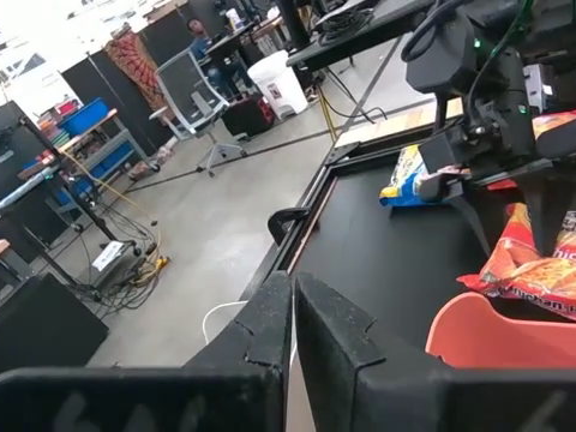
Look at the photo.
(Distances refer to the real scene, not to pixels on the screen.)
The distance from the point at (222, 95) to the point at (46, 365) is ten feet.
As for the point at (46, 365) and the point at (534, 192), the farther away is the point at (46, 365).
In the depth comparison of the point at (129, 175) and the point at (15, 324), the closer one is the point at (15, 324).
